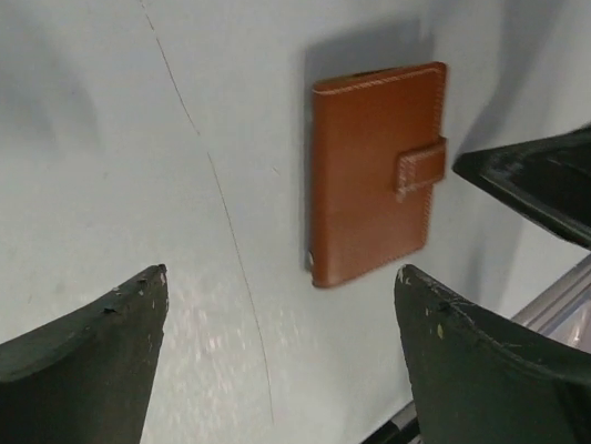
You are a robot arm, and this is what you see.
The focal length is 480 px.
### How far into the scene is the spot at pixel (x=251, y=299), counting from the camera, in inches? Number only.
9.2

### How far into the scene is the spot at pixel (x=513, y=384), counting from the camera, in inches? Number only.
2.8

### How far into the scene is the spot at pixel (x=329, y=183), counting from the camera, in inches? Number only.
8.4

### How far into the scene is the spot at pixel (x=448, y=380), counting from the camera, in inches? Number only.
4.0

### How far into the scene is the spot at pixel (x=397, y=405), counting from the camera, in inches? Number only.
15.6

### How far into the scene is the spot at pixel (x=568, y=54), counting from the camera, in inches? Number only.
12.8

### Kindly provide the distance between the spot at pixel (x=251, y=299) and the spot at pixel (x=355, y=143). Use inches. Number only.
3.5

### So how far away from us is the spot at pixel (x=355, y=143) in this picture, in inches? Number only.
8.4

